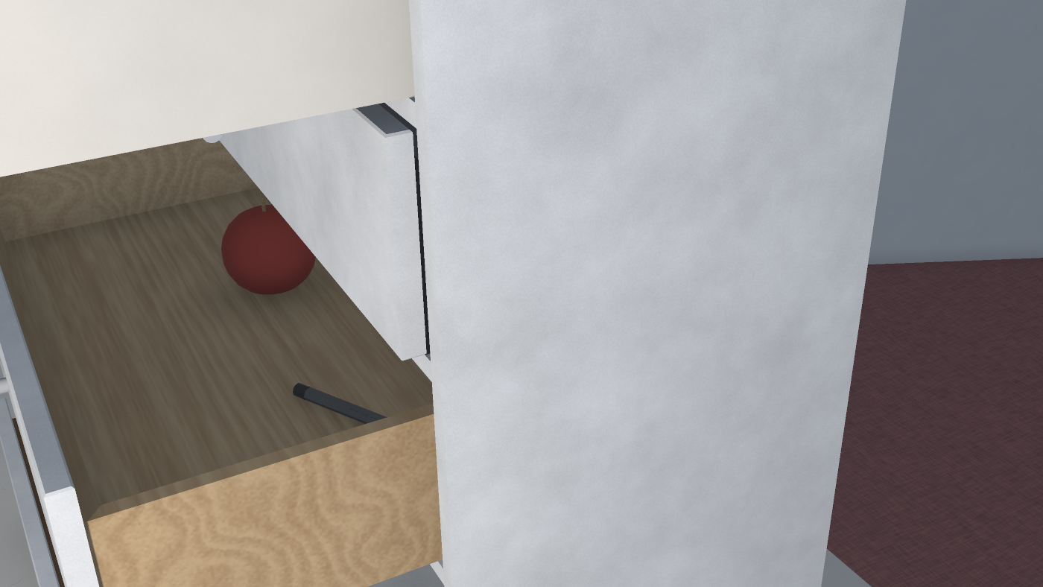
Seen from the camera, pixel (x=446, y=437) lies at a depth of 0.547 m.
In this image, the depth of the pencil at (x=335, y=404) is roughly 0.706 m.
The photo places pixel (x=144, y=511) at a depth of 0.510 m.
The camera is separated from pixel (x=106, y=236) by 0.914 m.
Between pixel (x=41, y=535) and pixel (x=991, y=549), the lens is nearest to pixel (x=41, y=535).
